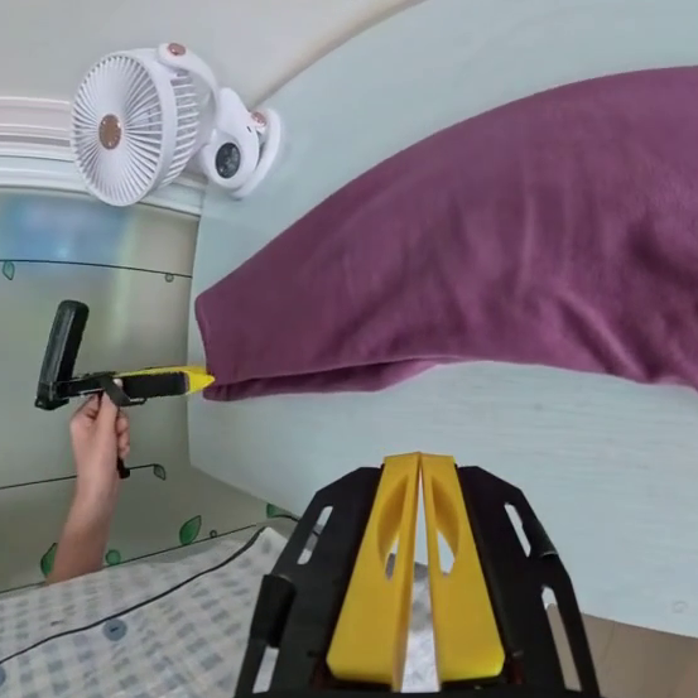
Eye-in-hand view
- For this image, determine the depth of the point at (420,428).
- 28.6 cm
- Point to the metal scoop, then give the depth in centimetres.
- Not in frame
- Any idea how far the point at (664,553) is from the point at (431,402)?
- 21.0 cm
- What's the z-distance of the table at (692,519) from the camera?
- 12.8 cm
